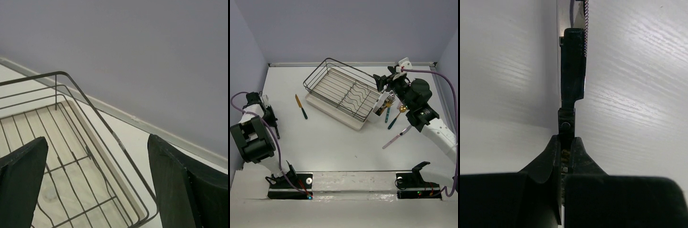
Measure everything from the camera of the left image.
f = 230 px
**Question:** Does the gap between the lens and the spot at pixel (155, 151) exceed 60mm? Write 1 for yes and 0 for no.
**Answer:** 1

**Question:** Checking: how far is the spot at pixel (60, 53) from my camera right now in millimeters?
**Answer:** ~681mm.

**Question:** Along the viewing direction, how far away is the spot at pixel (144, 55) in millimeters?
**Answer:** ~557mm.

**Question:** Distance from camera to the spot at pixel (0, 22): does it exceed 300mm? Write 1 for yes and 0 for no.
**Answer:** 1

**Question:** please estimate depth for the spot at pixel (51, 126)
Use millimeters.
**Answer:** ~562mm.

